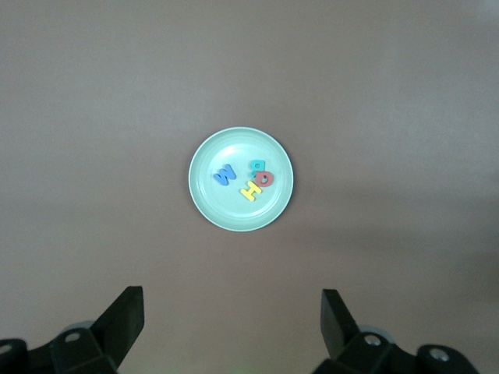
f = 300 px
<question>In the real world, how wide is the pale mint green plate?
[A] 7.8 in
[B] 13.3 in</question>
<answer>A</answer>
